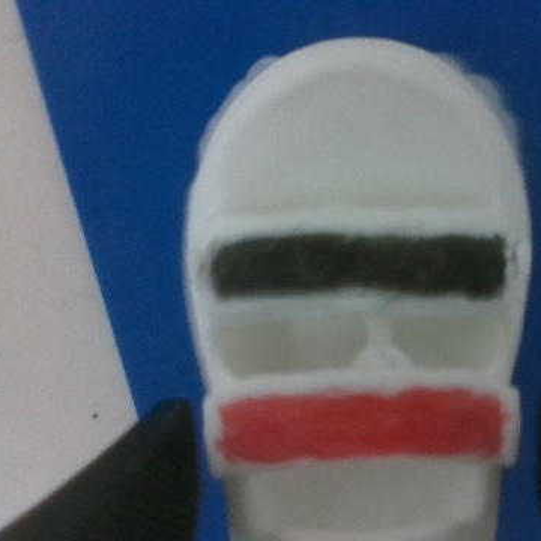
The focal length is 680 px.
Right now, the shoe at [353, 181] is 49 millimeters from the gripper tips.
